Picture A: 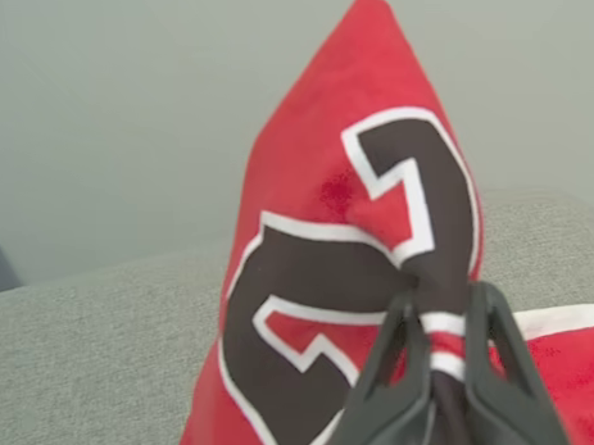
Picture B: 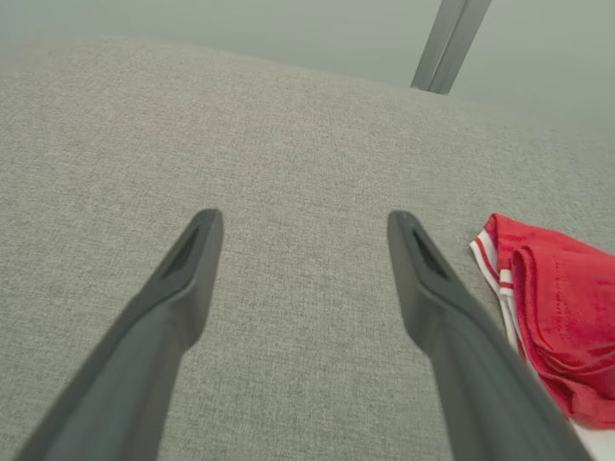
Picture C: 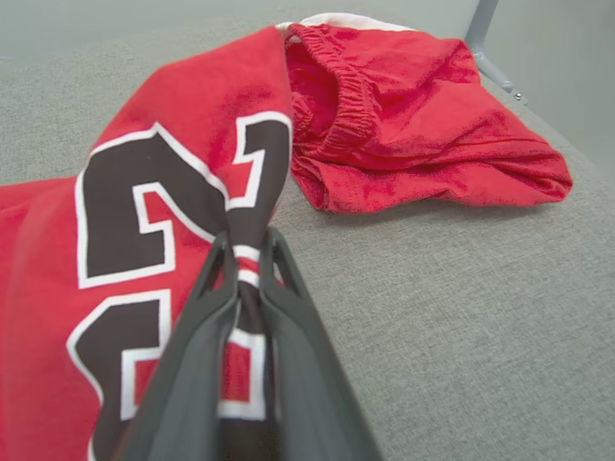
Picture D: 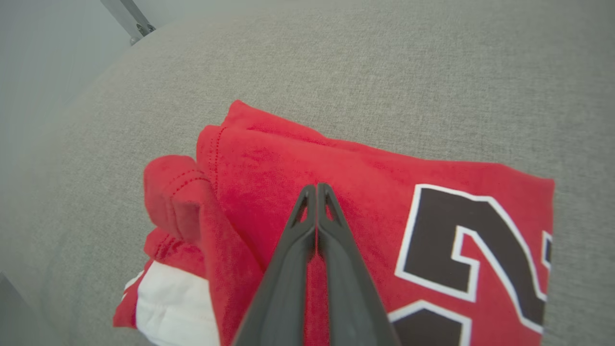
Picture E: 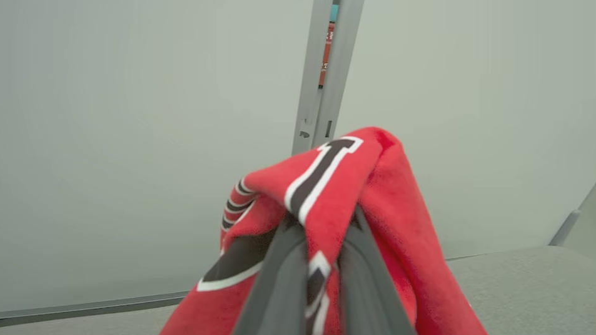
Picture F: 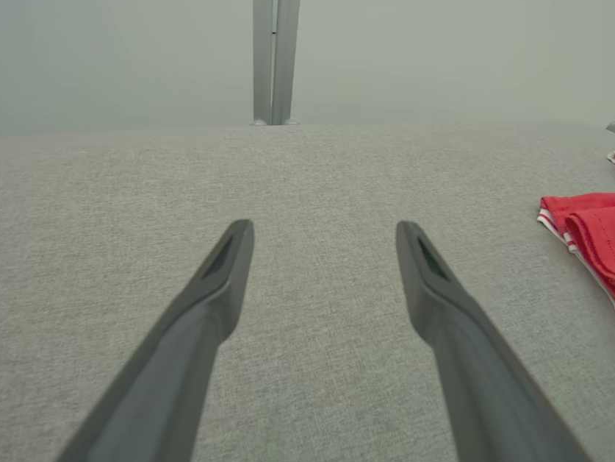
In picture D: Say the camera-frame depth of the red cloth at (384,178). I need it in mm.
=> The distance between the lens and the red cloth at (384,178) is 118 mm.
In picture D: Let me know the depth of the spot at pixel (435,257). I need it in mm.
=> Seen from the camera, the spot at pixel (435,257) lies at a depth of 94 mm.
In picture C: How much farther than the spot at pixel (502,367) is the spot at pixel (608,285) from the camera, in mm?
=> Along the optical axis, the spot at pixel (608,285) lies beyond the spot at pixel (502,367) by 32 mm.
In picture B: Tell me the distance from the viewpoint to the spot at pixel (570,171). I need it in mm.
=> From the look of it, the spot at pixel (570,171) is 372 mm from the camera.
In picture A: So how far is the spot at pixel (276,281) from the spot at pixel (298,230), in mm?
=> The vector from the spot at pixel (276,281) to the spot at pixel (298,230) has a length of 12 mm.
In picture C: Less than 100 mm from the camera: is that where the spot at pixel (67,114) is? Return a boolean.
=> False
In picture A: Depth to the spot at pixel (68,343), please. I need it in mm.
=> The camera sees the spot at pixel (68,343) at a depth of 368 mm.
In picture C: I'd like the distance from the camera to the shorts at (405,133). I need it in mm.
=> Relative to the camera, the shorts at (405,133) sit at a depth of 215 mm.
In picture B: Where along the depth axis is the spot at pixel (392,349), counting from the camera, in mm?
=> The range from the camera to the spot at pixel (392,349) is 222 mm.
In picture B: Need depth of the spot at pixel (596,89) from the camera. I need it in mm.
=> From the look of it, the spot at pixel (596,89) is 732 mm from the camera.
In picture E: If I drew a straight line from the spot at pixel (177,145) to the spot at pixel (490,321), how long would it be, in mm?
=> Measured in 3D, the distance from the spot at pixel (177,145) to the spot at pixel (490,321) is 528 mm.
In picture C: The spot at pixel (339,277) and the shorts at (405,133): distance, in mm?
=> distance from the spot at pixel (339,277) to the shorts at (405,133) is roughly 85 mm
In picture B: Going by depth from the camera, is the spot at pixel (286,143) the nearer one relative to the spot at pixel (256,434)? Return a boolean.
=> False
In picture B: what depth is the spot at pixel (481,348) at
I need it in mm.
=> The photo places the spot at pixel (481,348) at a depth of 69 mm.
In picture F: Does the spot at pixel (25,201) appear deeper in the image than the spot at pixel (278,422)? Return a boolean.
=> True
